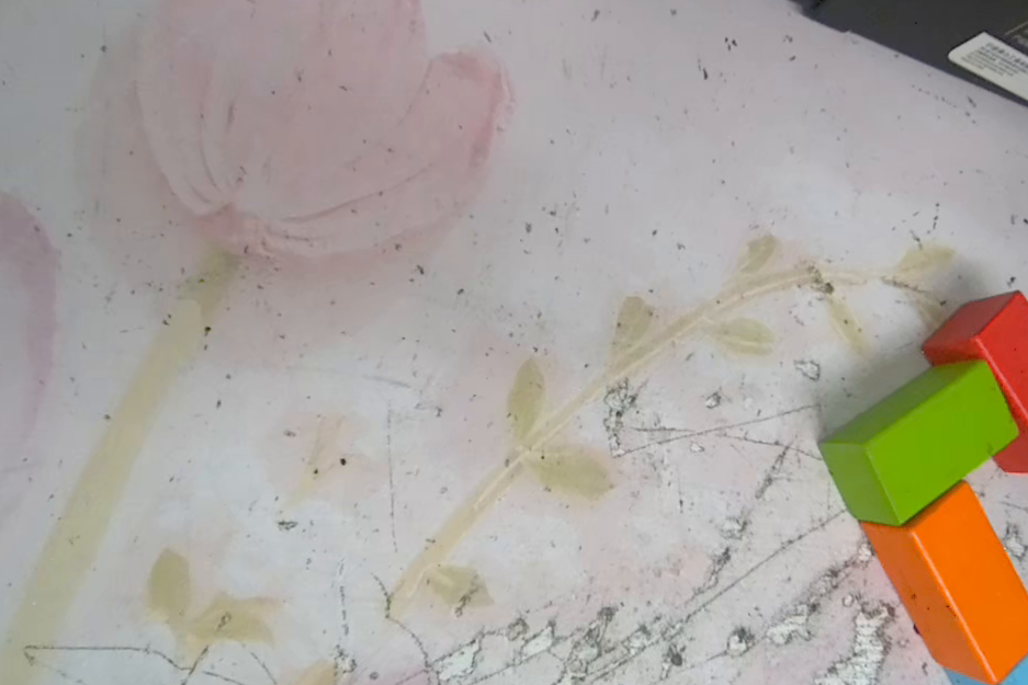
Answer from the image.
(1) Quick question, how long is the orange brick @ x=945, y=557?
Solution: about 6.0cm
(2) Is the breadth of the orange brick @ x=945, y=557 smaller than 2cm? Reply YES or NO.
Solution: NO
